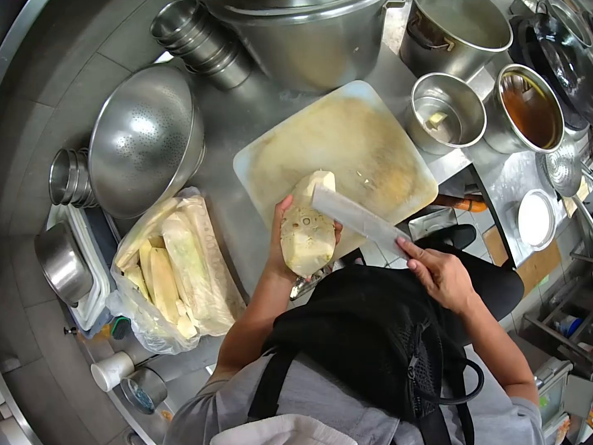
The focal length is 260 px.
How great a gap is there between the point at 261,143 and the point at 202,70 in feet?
0.83

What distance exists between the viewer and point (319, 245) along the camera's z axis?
1.343 feet

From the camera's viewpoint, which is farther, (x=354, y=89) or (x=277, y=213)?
(x=354, y=89)

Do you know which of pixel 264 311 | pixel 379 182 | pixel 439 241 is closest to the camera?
pixel 264 311

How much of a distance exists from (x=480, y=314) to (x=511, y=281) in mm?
381

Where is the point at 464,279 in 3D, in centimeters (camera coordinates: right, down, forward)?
(27.6, 9.2, 34.9)

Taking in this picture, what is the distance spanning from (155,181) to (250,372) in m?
0.61

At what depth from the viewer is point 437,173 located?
21.49 inches

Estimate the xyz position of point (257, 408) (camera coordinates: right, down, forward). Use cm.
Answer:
(-3.8, 16.7, 18.5)

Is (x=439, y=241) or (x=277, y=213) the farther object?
(x=439, y=241)

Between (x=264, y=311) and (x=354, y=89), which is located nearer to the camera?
(x=264, y=311)

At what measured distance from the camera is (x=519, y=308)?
1.20m

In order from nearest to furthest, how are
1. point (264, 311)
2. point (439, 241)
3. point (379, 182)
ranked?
point (264, 311) → point (379, 182) → point (439, 241)

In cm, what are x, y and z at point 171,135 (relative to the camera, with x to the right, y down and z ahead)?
(-35.9, -25.3, 64.5)

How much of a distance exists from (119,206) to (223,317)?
393 millimetres

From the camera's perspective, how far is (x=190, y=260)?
20.85 inches

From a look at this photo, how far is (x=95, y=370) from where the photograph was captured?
0.56 meters

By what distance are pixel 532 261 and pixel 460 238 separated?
35.74 inches

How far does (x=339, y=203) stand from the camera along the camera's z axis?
40.2 cm

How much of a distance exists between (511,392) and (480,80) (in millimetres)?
799

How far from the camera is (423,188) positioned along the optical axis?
526mm

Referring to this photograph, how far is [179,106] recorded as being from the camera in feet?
1.95

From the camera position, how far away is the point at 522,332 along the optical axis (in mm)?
1114
